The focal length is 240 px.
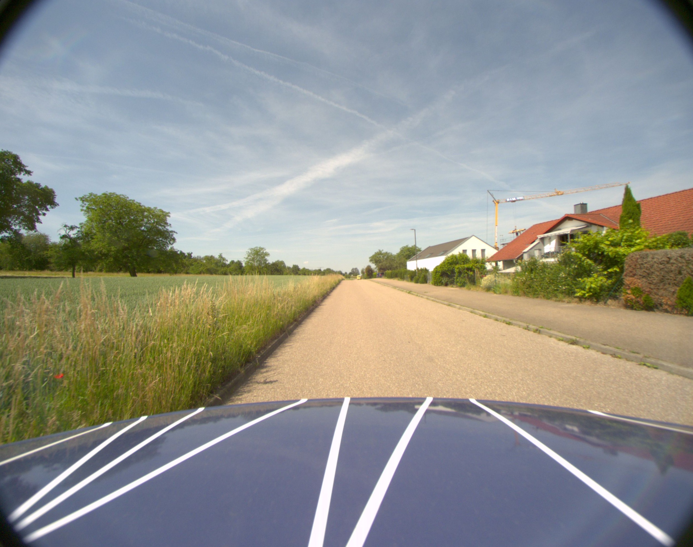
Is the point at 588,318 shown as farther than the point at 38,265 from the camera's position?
No

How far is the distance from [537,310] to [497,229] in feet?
158

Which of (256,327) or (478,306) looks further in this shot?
(478,306)

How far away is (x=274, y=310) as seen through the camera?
20.4 ft

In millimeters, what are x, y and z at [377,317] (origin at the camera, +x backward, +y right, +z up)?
(-9266, 1111, -1561)

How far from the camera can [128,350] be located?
2648 millimetres

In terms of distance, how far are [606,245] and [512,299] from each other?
4.07 meters

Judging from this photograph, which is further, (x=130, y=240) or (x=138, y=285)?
(x=130, y=240)

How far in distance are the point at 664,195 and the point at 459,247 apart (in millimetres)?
19625

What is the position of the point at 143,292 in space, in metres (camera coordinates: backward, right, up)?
(-10.80, -9.05, -0.72)

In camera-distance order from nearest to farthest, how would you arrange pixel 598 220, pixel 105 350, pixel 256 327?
pixel 105 350 → pixel 256 327 → pixel 598 220

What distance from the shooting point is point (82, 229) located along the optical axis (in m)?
40.1

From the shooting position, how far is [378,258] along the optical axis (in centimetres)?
6450

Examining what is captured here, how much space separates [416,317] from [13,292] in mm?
14802

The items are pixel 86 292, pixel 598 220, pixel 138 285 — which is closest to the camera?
pixel 86 292

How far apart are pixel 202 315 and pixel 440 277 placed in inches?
798

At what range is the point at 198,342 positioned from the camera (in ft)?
9.98

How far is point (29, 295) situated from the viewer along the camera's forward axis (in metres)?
8.06

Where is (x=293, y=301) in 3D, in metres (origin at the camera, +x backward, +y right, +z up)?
(-8.70, -1.95, -0.91)

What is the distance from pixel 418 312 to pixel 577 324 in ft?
15.9

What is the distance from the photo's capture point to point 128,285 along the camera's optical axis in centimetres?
1367

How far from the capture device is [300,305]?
8862mm

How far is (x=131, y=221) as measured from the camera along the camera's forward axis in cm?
4369
